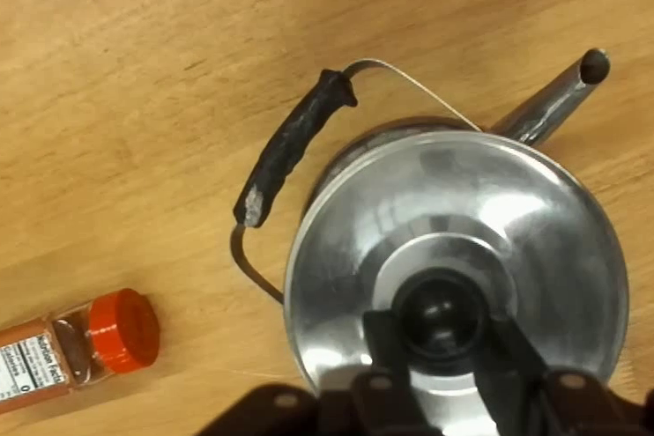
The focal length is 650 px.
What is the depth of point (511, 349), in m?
0.153
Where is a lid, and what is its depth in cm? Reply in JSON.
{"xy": [452, 201], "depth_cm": 17.5}
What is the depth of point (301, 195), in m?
0.341
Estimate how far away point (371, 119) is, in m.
0.329
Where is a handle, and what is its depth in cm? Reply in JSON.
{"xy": [330, 95], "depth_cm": 26.6}
